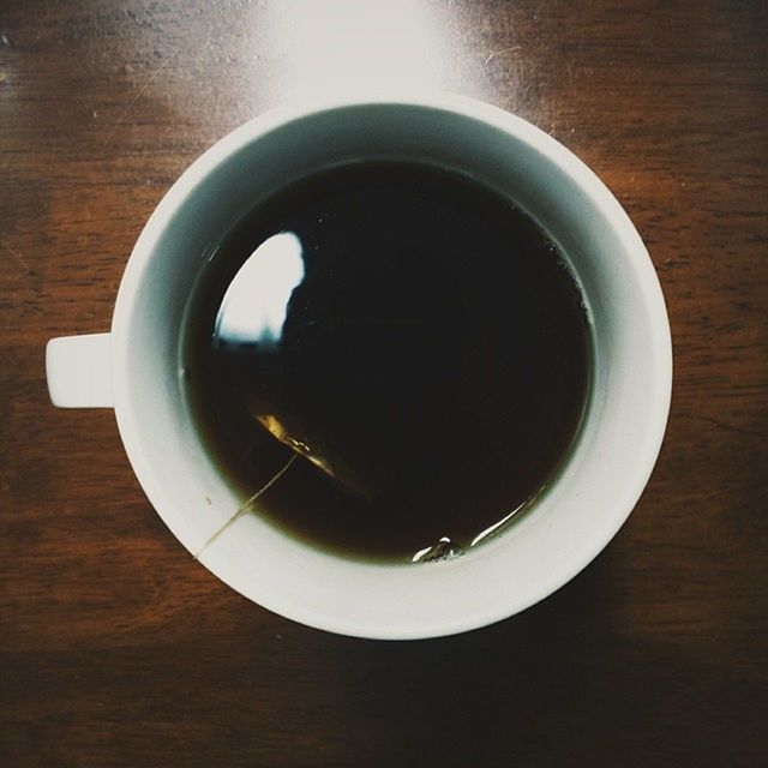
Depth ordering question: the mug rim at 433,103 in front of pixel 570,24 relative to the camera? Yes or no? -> yes
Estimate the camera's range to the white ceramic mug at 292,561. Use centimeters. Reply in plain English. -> Seen from the camera, the white ceramic mug at 292,561 lies at a depth of 23.8 cm.
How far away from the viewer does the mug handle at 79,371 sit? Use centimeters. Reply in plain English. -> Looking through the camera, the mug handle at 79,371 is about 22.8 cm away.
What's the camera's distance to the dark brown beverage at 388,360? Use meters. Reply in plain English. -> The camera sees the dark brown beverage at 388,360 at a depth of 0.266 m.
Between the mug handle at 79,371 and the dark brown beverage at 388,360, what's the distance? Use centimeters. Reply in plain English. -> Taking depth into account, the mug handle at 79,371 and the dark brown beverage at 388,360 are 6.5 cm apart.
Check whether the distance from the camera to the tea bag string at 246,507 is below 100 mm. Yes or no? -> no
